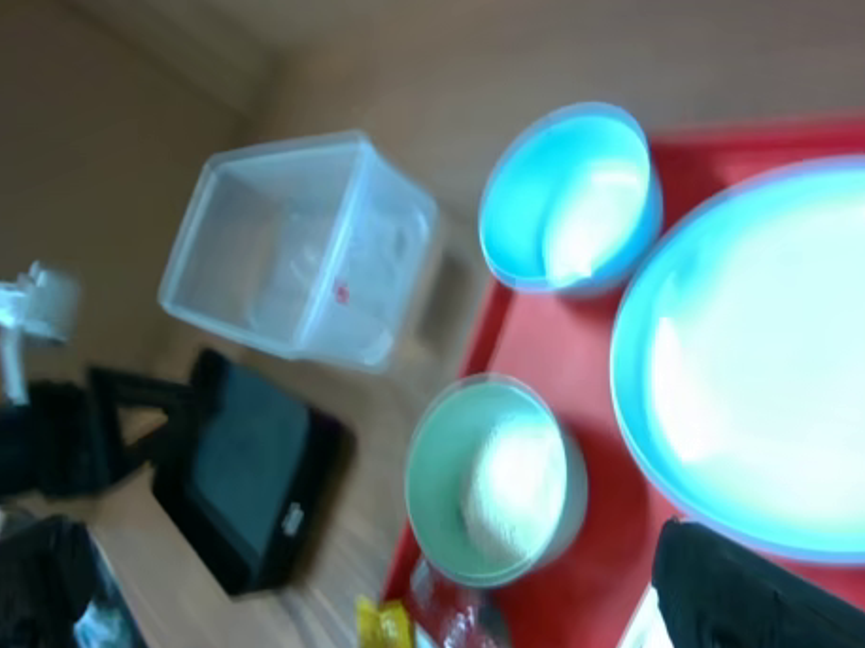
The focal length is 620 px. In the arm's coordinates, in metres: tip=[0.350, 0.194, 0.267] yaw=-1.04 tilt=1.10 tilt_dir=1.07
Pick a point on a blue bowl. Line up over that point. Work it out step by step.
Blue bowl: at (571, 204)
Spot straight below the gripper: (812, 592)
Offset right in the picture ~ -0.082 m
Offset up in the picture ~ 0.252 m
Picture right, in the arm's axes = (cos(yaw), sin(yaw)) = (cos(-1.04), sin(-1.04)) = (0.506, -0.862)
Picture up, in the arm's axes = (-sin(yaw), cos(yaw)) = (0.862, 0.506)
Move = offset right * picture right + offset up * picture up = -0.082 * (0.506, -0.862) + 0.252 * (0.862, 0.506) = (0.176, 0.198) m
Goal = tip + move = (0.350, 0.194) + (0.176, 0.198) = (0.526, 0.392) m
Distance to move = sqrt(0.176**2 + 0.198**2) = 0.265 m
Lined up before the move (within 0.02 m)? 0.265 >= 0.02, so no
